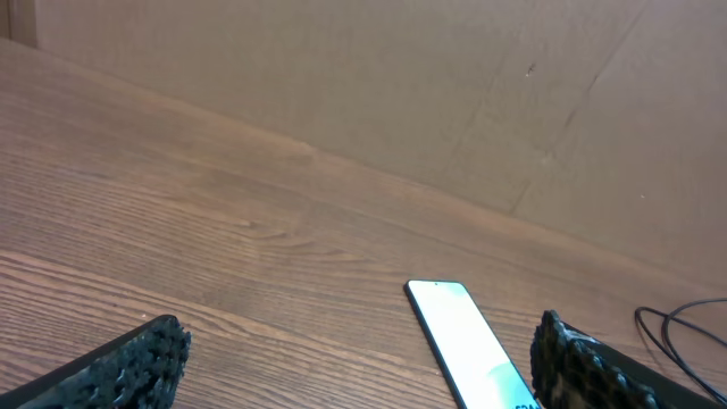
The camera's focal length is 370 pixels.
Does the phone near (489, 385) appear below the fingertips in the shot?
yes
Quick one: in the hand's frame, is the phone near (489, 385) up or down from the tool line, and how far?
down by 20.1 cm
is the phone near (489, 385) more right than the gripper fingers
yes
